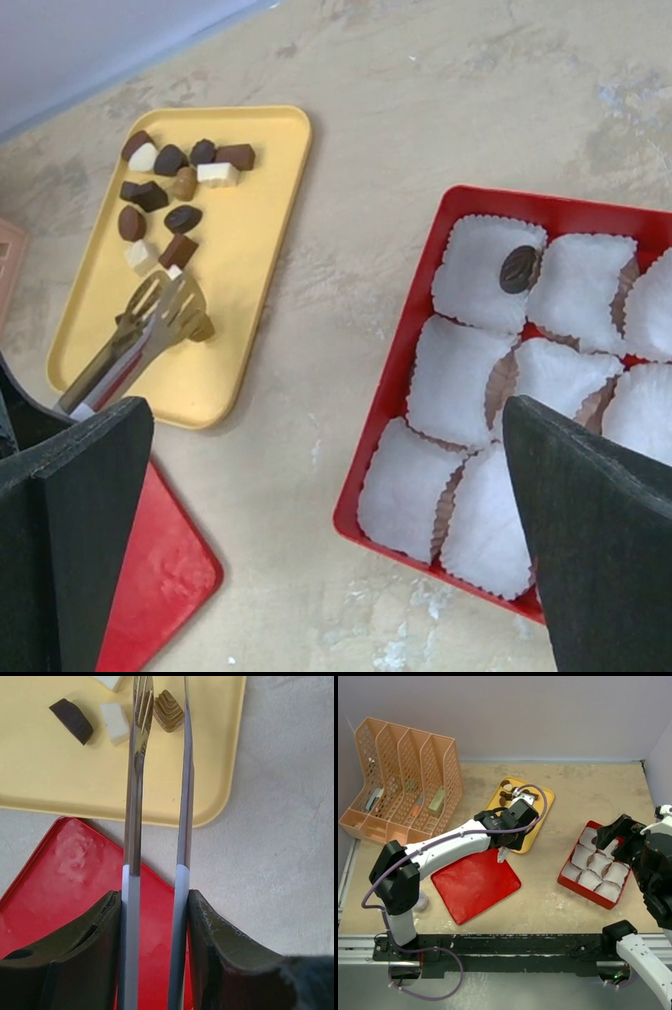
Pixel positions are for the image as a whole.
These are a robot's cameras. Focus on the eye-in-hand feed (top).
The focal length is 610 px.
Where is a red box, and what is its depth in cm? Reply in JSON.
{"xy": [609, 210], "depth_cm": 38.4}
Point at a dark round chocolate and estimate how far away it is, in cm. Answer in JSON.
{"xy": [519, 268], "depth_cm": 42.5}
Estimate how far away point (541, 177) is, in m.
0.458
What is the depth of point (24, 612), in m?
0.089
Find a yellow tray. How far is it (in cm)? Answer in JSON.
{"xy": [245, 237], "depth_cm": 54.9}
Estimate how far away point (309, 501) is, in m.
0.458
